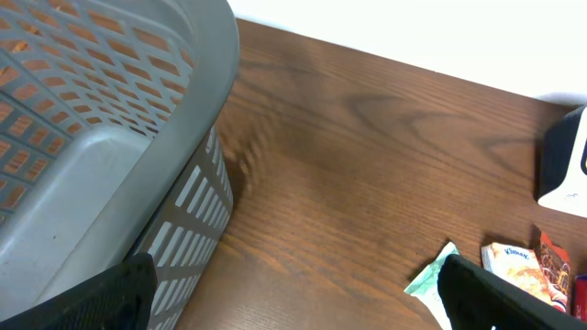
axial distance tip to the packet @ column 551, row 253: 8 in.
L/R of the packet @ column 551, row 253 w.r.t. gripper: Right.
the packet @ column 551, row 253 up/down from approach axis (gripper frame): Down 7 in.
